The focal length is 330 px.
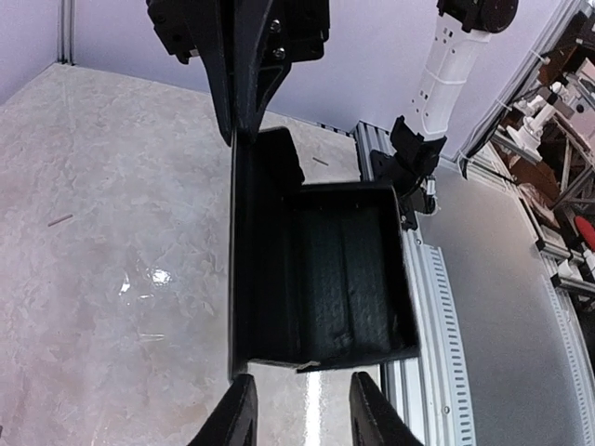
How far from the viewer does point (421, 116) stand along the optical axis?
17.33 inches

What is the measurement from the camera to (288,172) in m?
0.202

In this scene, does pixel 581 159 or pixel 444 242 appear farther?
pixel 581 159

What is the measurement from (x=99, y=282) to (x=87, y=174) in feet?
0.573

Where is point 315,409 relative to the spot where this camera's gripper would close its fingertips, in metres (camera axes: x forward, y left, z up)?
(0.216, -0.017, -0.145)

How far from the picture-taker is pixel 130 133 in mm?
472

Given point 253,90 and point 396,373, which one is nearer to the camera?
point 253,90

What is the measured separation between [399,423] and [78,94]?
680mm

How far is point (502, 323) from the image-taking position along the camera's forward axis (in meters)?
0.478

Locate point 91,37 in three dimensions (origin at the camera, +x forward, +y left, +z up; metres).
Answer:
(0.563, 0.474, 0.426)

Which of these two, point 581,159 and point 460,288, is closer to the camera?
point 460,288

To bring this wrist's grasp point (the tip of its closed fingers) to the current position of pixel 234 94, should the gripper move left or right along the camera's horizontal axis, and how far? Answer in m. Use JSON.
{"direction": "left", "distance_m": 0.029}

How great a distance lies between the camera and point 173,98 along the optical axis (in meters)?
0.567

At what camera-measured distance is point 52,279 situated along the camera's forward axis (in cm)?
29.2

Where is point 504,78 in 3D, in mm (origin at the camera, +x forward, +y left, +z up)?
(606, -476, 336)

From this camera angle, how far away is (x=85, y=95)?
0.496 m

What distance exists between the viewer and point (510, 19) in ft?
0.927

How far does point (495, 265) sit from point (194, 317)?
1.838 feet

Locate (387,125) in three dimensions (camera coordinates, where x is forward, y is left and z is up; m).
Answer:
(0.752, -0.214, 0.237)

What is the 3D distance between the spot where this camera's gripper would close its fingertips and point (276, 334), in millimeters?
77

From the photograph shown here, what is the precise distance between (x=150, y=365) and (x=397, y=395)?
28.1cm

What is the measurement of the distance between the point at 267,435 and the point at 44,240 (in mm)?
336

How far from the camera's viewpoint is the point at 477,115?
691mm

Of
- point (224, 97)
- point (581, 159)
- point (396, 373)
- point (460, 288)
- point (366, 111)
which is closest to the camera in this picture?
point (224, 97)

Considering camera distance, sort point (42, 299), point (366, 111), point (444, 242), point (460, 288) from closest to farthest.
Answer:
point (42, 299) → point (460, 288) → point (444, 242) → point (366, 111)

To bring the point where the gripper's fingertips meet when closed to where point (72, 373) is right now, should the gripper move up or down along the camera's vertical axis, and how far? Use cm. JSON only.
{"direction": "down", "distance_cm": 9.5}

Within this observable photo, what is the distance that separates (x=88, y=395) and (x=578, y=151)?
4.091 metres
